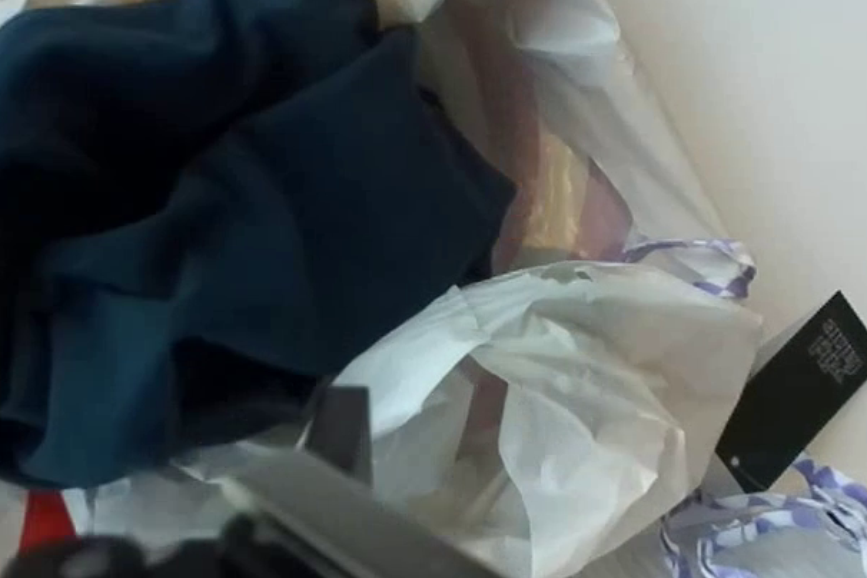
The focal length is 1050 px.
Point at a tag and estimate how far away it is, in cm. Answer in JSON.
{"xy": [806, 391], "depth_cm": 46.0}
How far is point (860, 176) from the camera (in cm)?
46.0
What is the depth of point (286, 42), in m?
0.322
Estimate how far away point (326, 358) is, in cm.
32.8
